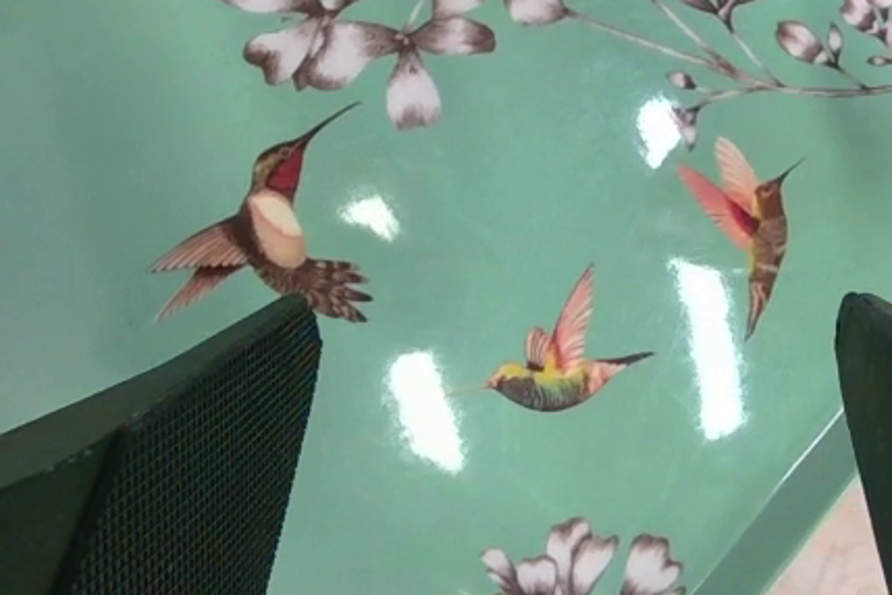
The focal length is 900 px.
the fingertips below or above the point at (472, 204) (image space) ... below
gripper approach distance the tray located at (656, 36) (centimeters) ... 17
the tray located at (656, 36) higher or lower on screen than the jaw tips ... higher
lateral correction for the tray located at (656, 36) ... right
